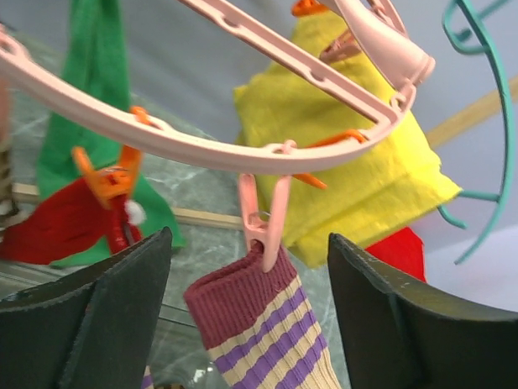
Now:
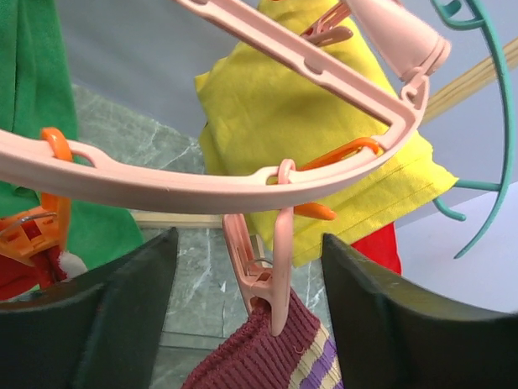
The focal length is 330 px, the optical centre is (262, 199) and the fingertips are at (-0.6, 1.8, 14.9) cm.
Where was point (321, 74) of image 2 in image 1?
[323, 81]
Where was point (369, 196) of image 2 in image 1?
[379, 200]
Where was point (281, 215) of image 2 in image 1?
[280, 180]
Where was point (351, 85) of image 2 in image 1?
[347, 90]
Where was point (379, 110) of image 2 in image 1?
[369, 111]
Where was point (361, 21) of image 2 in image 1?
[359, 40]
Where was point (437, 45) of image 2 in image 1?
[423, 61]
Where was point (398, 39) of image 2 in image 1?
[389, 56]
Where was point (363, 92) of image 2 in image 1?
[357, 97]
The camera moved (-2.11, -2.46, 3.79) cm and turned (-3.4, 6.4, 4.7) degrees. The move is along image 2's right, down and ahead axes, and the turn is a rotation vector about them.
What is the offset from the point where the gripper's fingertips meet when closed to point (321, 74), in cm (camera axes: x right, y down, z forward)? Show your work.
Same point in image 1: (323, 81)
Lens distortion: small
Corrected for the turn = (323, 81) rotated by (3.4, -6.4, -4.7) degrees = (276, 57)
Parallax in x = 276 − 321 = -45 px
Pixels from centre = 276 − 262 = 14 px
Depth = (focal length × move right − pixels from centre × move ahead) / parallax = (330 × (-2.11) − 14 × 3.79) / (-45) = (-696.3 − 53.06) / (-45) = -749.36 / (-45) = 16.7 cm
Right of the camera = (x − centre x) × depth / focal length = (321 − 262) × 16.7 / 330 = 3.0 cm
Down from the camera = (y − centre y) × depth / focal length = (74 − 199) × 16.7 / 330 = -6.3 cm
Offset = (right, down, depth) − fingertips = (3.0, -6.3, 16.7) − (-0.6, 1.8, 14.9) = (3.6, -8.1, 1.8) cm
If I closed now, would that point be between the fingertips? no
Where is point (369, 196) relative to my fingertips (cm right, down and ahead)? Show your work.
Same point in image 1: (379, 200)
Lens distortion: small
Corrected for the turn = (379, 200) rotated by (3.4, -6.4, -4.7) degrees = (338, 173)
Parallax in x = 338 − 369 = -31 px
Pixels from centre = 338 − 262 = 76 px
Depth = (focal length × move right − pixels from centre × move ahead) / parallax = (330 × (-2.11) − 76 × 3.79) / (-31) = (-696.3 − 288.04) / (-31) = -984.34 / (-31) = 31.8 cm
Right of the camera = (x − centre x) × depth / focal length = (369 − 262) × 31.8 / 330 = 10.3 cm
Down from the camera = (y − centre y) × depth / focal length = (196 − 199) × 31.8 / 330 = -0.3 cm
Offset = (right, down, depth) − fingertips = (10.3, -0.3, 31.8) − (-0.6, 1.8, 14.9) = (10.9, -2.1, 16.9) cm
If I closed now, would that point be between the fingertips? no
